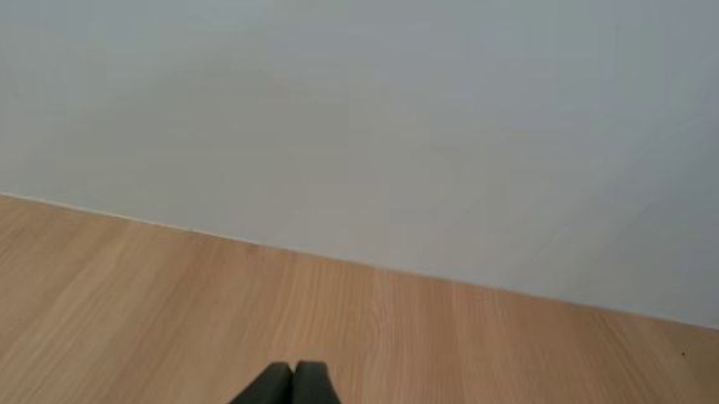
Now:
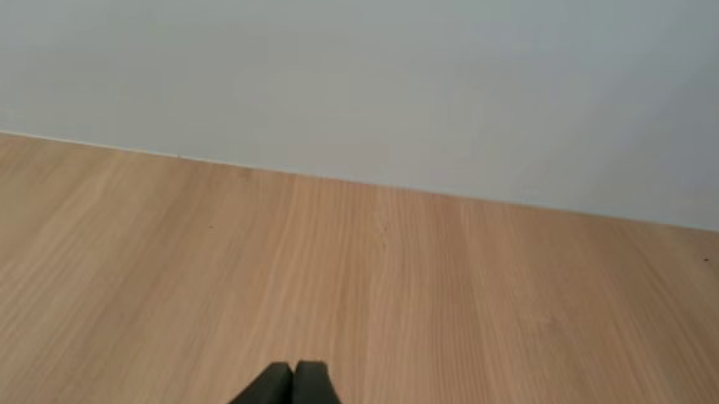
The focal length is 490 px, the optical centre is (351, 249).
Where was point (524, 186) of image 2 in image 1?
[512, 274]
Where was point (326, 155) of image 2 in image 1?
[328, 236]
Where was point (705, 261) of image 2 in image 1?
[682, 354]
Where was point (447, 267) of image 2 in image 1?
[437, 352]
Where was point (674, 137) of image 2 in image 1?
[651, 238]
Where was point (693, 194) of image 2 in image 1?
[670, 289]
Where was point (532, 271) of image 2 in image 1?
[517, 359]
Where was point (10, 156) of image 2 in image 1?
[31, 223]
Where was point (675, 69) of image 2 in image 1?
[650, 180]
